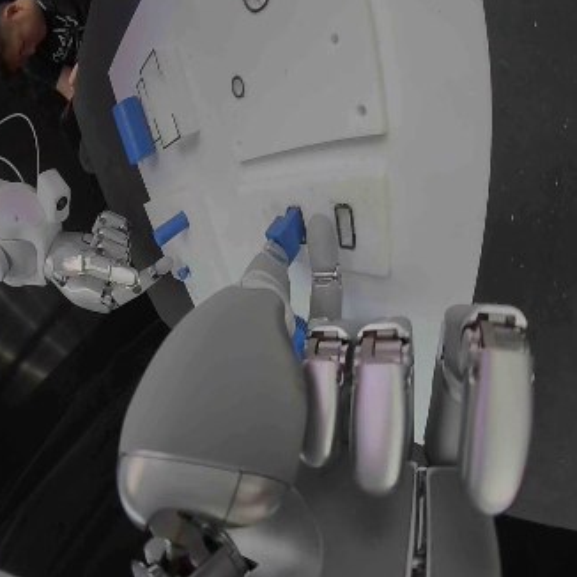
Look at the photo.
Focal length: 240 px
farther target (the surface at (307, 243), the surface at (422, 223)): surface at (307, 243)
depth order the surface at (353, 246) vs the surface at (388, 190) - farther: surface at (353, 246)
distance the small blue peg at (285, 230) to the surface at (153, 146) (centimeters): 20.7
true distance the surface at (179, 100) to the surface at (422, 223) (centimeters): 19.8
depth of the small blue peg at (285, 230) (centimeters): 14.4
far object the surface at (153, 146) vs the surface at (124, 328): surface at (124, 328)
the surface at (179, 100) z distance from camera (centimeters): 16.8
